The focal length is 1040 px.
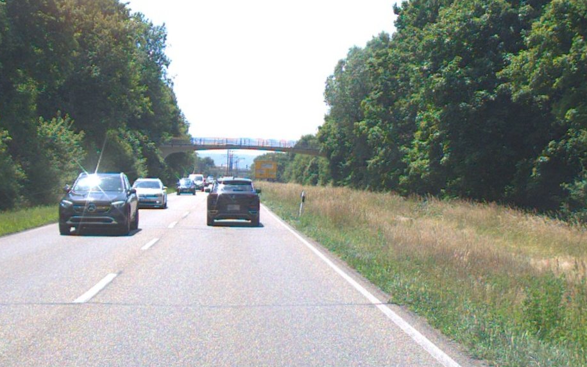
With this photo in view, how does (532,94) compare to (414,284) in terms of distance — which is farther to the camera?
(532,94)

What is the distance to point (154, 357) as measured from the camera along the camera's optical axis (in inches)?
352

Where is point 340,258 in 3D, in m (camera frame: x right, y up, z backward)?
(0.92, -1.41, -20.48)

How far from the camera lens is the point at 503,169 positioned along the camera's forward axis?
5898 cm

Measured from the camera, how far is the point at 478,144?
5191cm

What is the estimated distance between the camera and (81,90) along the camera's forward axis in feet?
251

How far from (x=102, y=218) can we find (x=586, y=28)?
84.8ft

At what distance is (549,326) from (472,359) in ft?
4.98

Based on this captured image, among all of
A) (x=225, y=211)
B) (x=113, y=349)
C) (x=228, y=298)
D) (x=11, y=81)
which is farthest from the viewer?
(x=11, y=81)

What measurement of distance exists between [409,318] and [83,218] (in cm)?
1836

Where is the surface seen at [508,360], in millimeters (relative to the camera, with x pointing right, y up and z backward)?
(1773, -1393, -8633)

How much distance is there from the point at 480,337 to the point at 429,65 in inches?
1779

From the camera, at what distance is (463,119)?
52.1 m

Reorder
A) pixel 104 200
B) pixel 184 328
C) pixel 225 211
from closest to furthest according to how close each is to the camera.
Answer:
1. pixel 184 328
2. pixel 104 200
3. pixel 225 211

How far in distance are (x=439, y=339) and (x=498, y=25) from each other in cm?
4488

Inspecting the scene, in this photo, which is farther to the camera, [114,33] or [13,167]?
[114,33]

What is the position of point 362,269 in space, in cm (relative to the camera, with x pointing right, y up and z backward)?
(118, -140, -1780)

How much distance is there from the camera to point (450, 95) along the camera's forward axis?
52590 millimetres

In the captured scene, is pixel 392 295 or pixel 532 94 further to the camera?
pixel 532 94

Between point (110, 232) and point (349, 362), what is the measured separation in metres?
21.4

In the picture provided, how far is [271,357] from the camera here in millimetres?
9032

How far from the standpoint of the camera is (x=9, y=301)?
42.4 feet

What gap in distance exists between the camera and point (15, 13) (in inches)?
2211
